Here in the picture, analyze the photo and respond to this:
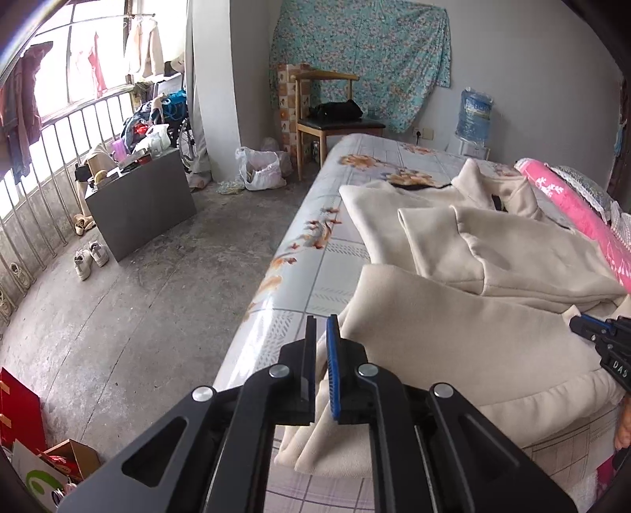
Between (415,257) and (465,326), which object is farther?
(415,257)

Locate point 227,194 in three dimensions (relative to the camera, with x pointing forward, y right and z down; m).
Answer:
(1.407, -0.555, -0.450)

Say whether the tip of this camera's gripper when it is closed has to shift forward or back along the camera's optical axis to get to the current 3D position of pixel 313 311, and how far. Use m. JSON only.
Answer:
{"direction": "forward", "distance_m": 0.058}

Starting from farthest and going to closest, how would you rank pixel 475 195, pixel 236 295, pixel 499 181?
pixel 236 295, pixel 499 181, pixel 475 195

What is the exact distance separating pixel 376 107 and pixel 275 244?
4.427 ft

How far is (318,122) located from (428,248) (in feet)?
3.829

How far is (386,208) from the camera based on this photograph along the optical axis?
26.9cm

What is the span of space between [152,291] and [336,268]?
36.56 inches

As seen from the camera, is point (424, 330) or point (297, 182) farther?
point (297, 182)

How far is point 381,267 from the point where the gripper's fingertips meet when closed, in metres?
0.066

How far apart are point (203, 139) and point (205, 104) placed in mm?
265

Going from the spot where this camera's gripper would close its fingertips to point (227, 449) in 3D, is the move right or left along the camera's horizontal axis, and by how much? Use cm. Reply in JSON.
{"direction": "left", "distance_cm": 2.2}

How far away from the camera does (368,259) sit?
0.758ft

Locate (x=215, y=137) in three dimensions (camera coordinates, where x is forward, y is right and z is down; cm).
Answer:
(133.9, -65.7, -84.6)

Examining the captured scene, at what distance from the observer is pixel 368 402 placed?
68 mm

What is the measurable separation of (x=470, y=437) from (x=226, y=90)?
164.8 centimetres

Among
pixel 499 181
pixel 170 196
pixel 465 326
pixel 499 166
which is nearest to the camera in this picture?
pixel 465 326

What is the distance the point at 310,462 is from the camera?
0.308ft

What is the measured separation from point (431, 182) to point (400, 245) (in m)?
0.252

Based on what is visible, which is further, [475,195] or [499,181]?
[499,181]

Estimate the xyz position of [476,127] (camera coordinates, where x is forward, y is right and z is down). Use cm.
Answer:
(122.6, 114.3, -98.0)

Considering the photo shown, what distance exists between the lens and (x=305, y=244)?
0.830 ft

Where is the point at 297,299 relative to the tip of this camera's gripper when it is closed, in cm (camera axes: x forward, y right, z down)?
(6.8, -1.5, -0.7)

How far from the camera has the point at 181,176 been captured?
106.1 cm

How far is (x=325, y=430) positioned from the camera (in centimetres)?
10.2

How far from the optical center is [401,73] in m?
1.272

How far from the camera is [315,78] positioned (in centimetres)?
113.6
